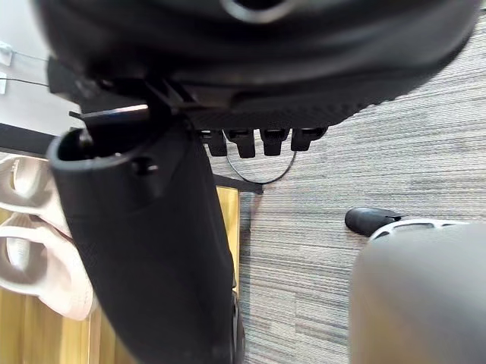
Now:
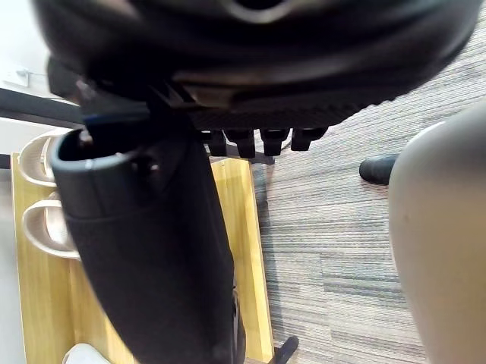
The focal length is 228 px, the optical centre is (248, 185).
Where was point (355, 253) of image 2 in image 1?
[330, 299]
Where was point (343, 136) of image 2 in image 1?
[334, 181]
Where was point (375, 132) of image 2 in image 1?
[364, 184]
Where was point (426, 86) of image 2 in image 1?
[418, 149]
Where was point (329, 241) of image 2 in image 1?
[307, 282]
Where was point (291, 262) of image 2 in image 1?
[266, 297]
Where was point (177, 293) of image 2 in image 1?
on the gripper
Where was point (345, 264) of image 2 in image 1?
[319, 308]
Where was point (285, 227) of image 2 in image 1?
[264, 259]
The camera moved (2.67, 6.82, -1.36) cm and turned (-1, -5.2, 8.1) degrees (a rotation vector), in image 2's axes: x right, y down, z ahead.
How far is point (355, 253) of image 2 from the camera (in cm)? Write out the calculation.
Match in image 1: (330, 299)
Lens distortion: small
Without the rotation = (330, 299) rotated by (1, 5.2, -8.1) degrees = (369, 284)
Disparity in y = 284 - 253 = 31 px
Pixels from centre = 284 - 185 = 99 px
Depth = (focal length * move down - pixels from centre * move ahead) / disparity = (228 * 6.82 - 99 * (-1.36)) / 31 = (1554.96 - (-134.64)) / 31 = 1689.6 / 31 = 54.5 cm
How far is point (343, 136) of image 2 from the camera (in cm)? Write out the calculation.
Match in image 1: (334, 181)
Lens distortion: small
Without the rotation = (334, 181) rotated by (1, 5.2, -8.1) degrees = (357, 163)
Disparity in y = 163 - 136 = 27 px
Pixels from centre = 163 - 185 = -22 px
Depth = (focal length * move down - pixels from centre * move ahead) / disparity = (228 * 6.82 - (-22) * (-1.36)) / 27 = (1554.96 - 29.92) / 27 = 1525.04 / 27 = 56.5 cm
